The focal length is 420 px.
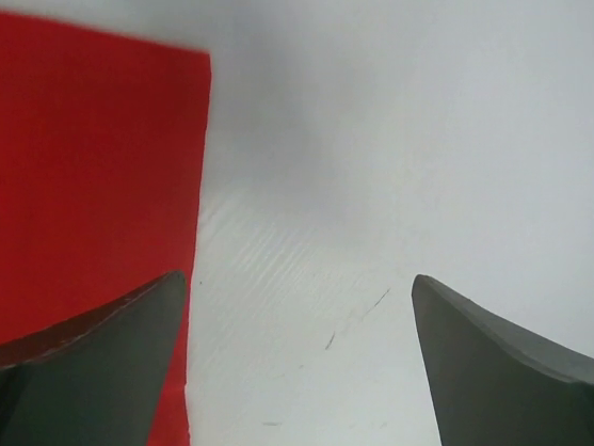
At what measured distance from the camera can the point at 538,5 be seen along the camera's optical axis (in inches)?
8.87

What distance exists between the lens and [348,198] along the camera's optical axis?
23.0 cm

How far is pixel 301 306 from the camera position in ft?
0.802

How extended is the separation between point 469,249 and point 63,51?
259mm

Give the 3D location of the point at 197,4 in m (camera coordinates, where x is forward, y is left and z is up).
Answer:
(0.166, 0.041, 0.090)

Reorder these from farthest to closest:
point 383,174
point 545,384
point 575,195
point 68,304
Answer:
point 575,195, point 383,174, point 68,304, point 545,384

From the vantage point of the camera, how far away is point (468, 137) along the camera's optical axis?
244mm

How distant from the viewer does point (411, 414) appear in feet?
1.064

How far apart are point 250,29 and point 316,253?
121 millimetres

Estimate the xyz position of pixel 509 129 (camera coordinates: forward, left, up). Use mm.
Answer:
(254, -136, 60)

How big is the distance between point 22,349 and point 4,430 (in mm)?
21

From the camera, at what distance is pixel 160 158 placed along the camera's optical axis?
180mm

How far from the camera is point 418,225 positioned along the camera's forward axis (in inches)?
10.07

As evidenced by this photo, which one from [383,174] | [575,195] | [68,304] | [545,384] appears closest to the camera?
[545,384]

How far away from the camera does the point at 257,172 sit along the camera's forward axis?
20.4 cm

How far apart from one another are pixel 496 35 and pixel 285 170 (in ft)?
0.467

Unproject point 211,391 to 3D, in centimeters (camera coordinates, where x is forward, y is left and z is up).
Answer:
(24.3, 5.1, -10.1)

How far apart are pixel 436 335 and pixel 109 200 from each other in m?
0.142

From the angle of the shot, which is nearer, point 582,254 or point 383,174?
point 383,174

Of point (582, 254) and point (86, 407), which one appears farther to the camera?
point (582, 254)

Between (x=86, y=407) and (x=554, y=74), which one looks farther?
(x=554, y=74)

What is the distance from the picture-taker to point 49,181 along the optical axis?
165mm

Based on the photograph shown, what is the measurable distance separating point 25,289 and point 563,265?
1.228 ft
